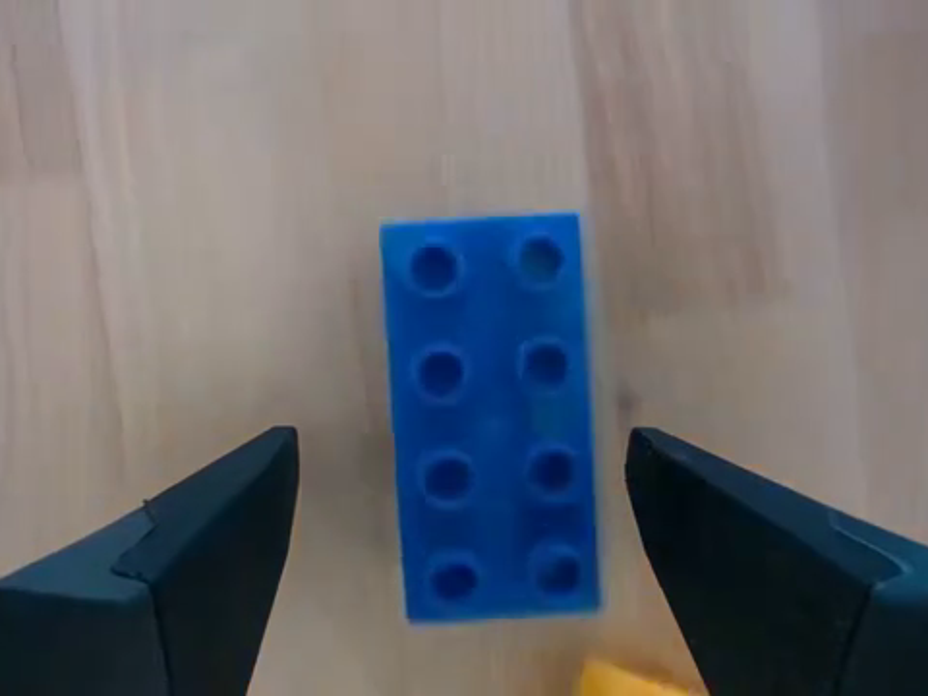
Input: How far from the camera would you say the blue block is? Roughly is fine. Reply in plain English.
Output: The blue block has a depth from the camera of 10 centimetres.
Input: longest dimension the blue block
Roughly is fine. Reply in plain English.
Output: The overall length of the blue block works out to 6 centimetres.
Input: Width of the blue block please. Roughly is fine. Reply in plain English.
Output: The blue block has a width of 3 centimetres.
